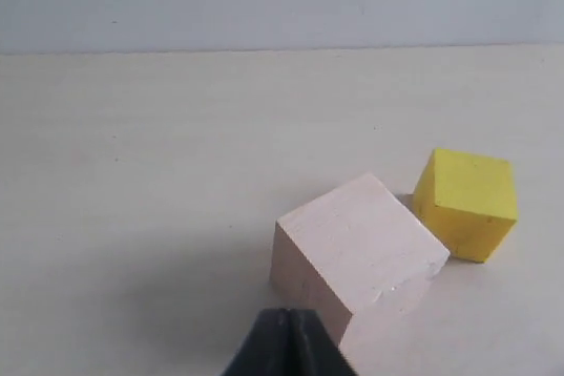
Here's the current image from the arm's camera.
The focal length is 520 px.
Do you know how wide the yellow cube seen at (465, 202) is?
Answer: about 8.6 centimetres
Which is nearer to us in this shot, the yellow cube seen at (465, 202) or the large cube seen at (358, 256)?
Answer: the large cube
